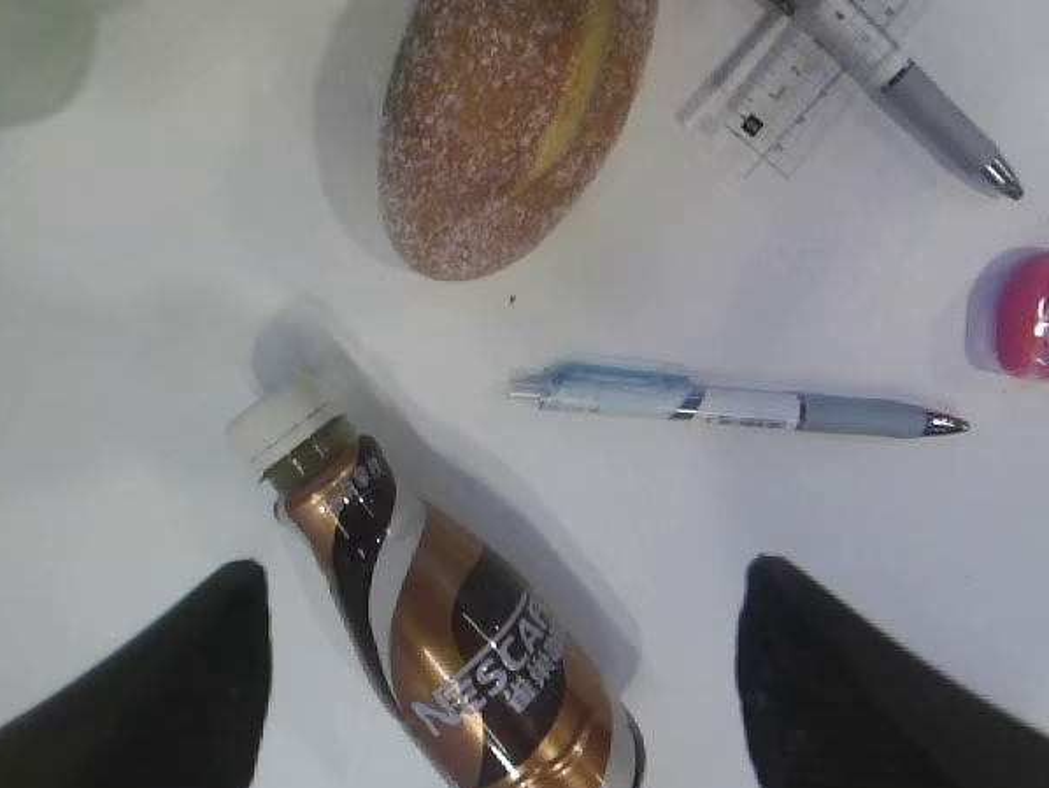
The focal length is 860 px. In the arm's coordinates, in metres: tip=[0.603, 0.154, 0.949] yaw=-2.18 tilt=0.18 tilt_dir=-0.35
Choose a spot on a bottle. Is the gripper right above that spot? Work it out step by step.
Bottle: at (465, 657)
Spot straight below the gripper: (522, 392)
Offset right in the picture ≈ -0.015 m
Offset up in the picture ≈ -0.068 m
Picture right, in the arm's axes = (cos(yaw), sin(yaw)) = (cos(-2.18), sin(-2.18)) = (-0.572, -0.820)
Picture up, in the arm's axes = (-sin(yaw), cos(yaw)) = (0.820, -0.572)
Move = offset right · picture right + offset up · picture up = -0.015 · (-0.572, -0.820) + (-0.068) · (0.820, -0.572) = (-0.047, 0.051) m
Target = tip + move = (0.603, 0.154) + (-0.047, 0.051) = (0.556, 0.205) m
Distance to move = √((-0.047)² + 0.051²) = 0.069 m
Lined up (within 0.02 m)? 0.069 ≥ 0.02, so no
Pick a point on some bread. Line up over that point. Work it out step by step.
Bread: at (509, 97)
Spot straight below the gripper: (522, 392)
Offset right in the picture ≈ -0.003 m
Offset up in the picture ≈ 0.085 m
Picture right, in the arm's axes = (cos(yaw), sin(yaw)) = (cos(-2.18), sin(-2.18)) = (-0.572, -0.820)
Picture up, in the arm's axes = (-sin(yaw), cos(yaw)) = (0.820, -0.572)
Move = offset right · picture right + offset up · picture up = -0.003 · (-0.572, -0.820) + 0.085 · (0.820, -0.572) = (0.071, -0.046) m
Target = tip + move = (0.603, 0.154) + (0.071, -0.046) = (0.674, 0.108) m
Distance to move = √(0.071² + (-0.046)²) = 0.085 m
Lined up before the move (within 0.02 m)? 0.085 ≥ 0.02, so no
